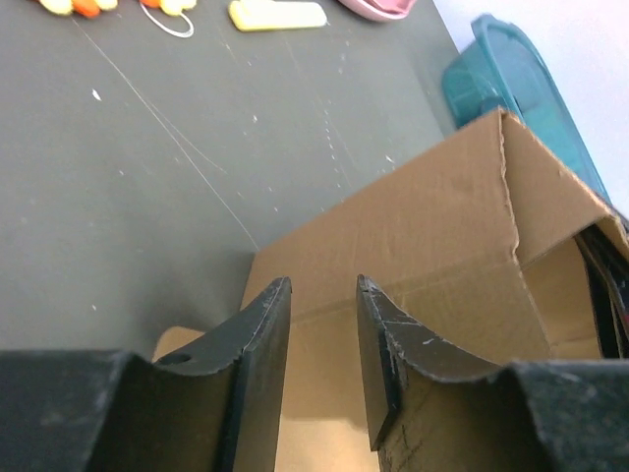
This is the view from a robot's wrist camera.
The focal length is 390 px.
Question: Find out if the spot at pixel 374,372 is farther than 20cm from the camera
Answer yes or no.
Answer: No

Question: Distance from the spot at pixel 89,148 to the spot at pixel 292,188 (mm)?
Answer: 143mm

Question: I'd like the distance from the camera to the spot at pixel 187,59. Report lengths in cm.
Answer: 28.4cm

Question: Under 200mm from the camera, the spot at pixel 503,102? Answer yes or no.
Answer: No

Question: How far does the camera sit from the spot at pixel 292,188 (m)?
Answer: 0.309m

